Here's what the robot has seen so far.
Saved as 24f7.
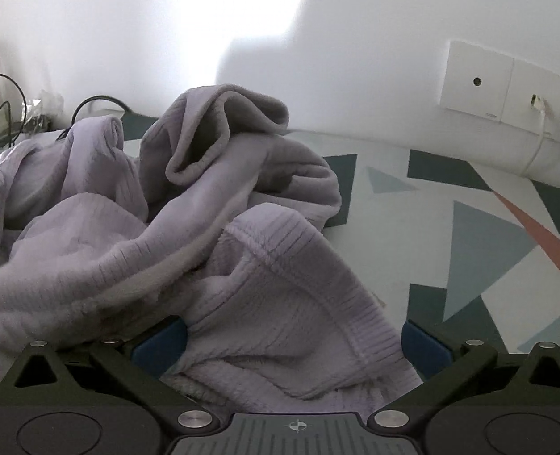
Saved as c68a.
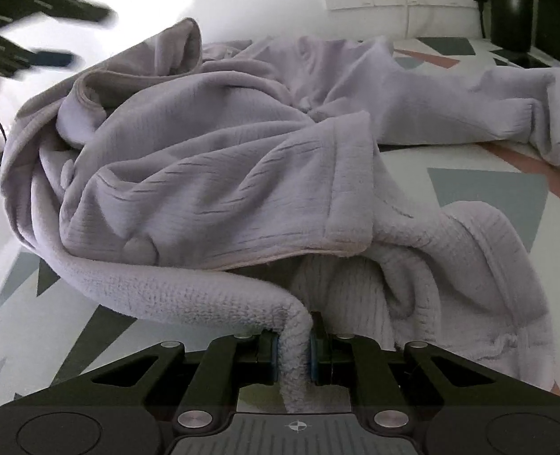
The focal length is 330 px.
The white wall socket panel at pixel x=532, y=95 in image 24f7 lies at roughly 307 millimetres from the camera.
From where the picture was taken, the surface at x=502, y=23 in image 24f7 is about 273 millimetres away.
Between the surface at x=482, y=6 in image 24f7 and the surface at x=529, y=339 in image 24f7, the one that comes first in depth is the surface at x=529, y=339 in image 24f7.
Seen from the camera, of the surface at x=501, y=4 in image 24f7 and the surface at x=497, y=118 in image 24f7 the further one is the surface at x=497, y=118 in image 24f7.
